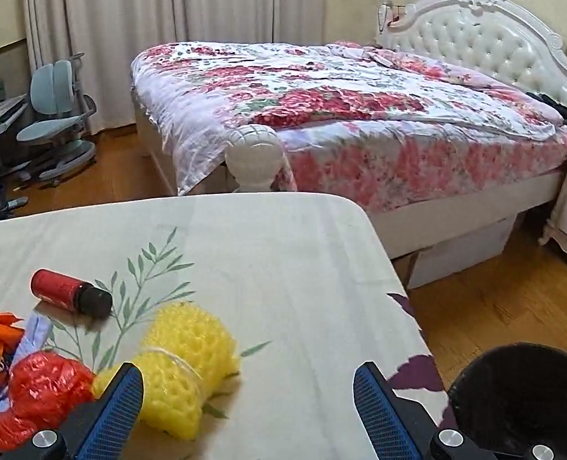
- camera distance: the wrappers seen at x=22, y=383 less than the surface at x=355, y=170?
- Yep.
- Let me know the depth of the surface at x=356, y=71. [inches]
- 45.9 inches.
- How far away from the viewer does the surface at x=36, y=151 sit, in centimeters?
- 215.1 centimeters.
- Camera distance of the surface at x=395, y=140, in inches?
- 27.2 inches.
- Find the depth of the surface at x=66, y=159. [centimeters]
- 200.8 centimeters.
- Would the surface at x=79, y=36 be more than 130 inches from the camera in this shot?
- Nope.
